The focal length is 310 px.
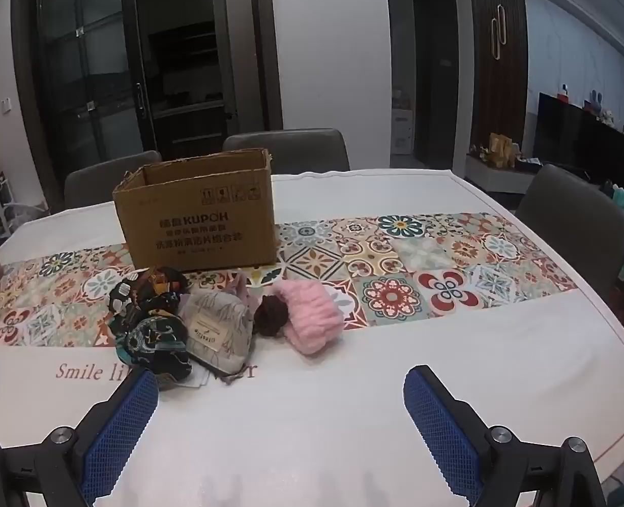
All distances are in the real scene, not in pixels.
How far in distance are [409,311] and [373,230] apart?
0.217 metres

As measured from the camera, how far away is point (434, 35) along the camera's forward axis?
8.970ft

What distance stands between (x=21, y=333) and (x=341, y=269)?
54.6 cm

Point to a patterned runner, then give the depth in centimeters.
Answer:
[428, 275], 45.6 centimeters

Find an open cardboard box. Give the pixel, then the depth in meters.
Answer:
(197, 215), 0.417 meters

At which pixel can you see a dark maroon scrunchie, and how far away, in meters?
(270, 318), 0.338 meters

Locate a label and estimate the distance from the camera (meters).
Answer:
(217,335), 0.321 meters

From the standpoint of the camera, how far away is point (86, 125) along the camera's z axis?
1.405 metres

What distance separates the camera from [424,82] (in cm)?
325.4

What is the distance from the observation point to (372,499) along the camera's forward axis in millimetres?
200

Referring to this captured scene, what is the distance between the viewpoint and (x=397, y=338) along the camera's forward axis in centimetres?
35.2

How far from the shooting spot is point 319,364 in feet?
1.060

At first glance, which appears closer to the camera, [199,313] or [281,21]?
[199,313]

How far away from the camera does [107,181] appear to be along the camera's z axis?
2.642 feet

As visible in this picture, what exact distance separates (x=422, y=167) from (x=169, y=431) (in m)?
3.702

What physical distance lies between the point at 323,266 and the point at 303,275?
3.8 cm

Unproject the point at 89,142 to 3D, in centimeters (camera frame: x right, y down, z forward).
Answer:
(-132.0, -71.5, 147.0)

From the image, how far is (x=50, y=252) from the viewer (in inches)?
21.93

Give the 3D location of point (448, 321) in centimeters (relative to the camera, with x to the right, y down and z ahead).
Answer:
(17.9, 8.4, 37.2)

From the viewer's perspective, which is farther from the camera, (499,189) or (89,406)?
(499,189)

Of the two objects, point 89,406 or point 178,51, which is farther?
point 178,51
